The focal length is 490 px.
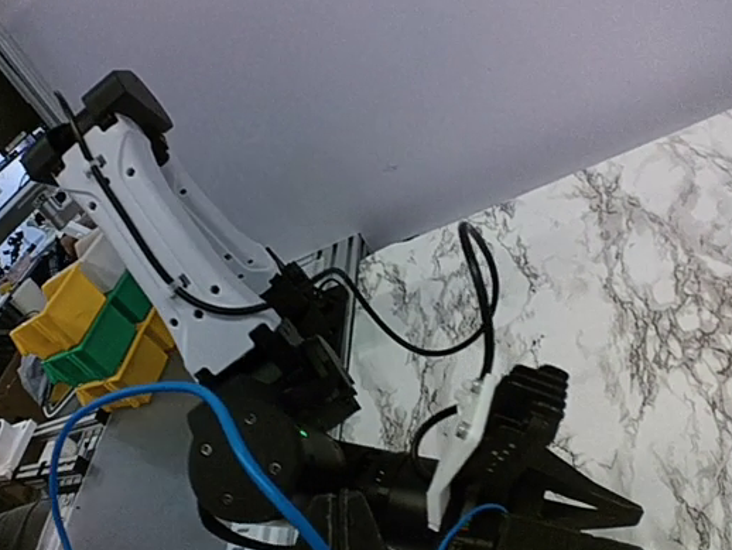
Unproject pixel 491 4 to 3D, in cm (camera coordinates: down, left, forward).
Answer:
(-34.1, -16.4, 54.5)

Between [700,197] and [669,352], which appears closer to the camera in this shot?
[669,352]

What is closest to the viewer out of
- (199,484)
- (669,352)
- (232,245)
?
(199,484)

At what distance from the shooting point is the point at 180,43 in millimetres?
590

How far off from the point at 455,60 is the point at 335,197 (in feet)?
0.909

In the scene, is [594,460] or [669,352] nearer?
[594,460]

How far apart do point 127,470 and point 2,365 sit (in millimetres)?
3093

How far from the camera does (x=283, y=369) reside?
29.2 cm

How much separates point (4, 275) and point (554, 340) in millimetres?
3833

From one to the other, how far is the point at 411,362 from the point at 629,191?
0.334 m

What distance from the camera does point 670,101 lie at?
596 mm

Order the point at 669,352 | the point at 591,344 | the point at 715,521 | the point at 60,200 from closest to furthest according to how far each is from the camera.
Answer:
the point at 715,521, the point at 669,352, the point at 591,344, the point at 60,200

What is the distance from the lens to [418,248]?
670 millimetres

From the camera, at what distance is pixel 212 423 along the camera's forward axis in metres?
0.208

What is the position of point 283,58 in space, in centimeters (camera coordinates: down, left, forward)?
(-29.1, 10.8, 60.7)

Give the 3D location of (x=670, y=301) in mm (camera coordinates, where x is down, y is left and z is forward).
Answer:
(26, -289, 401)

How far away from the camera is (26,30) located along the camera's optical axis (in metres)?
0.557

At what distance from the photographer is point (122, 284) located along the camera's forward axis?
752mm

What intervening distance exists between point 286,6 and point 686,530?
2.254 ft

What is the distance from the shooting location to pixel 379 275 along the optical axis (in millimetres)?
674

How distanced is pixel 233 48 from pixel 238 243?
0.313 m

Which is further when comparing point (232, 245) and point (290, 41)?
point (290, 41)

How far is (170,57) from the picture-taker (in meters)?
0.603
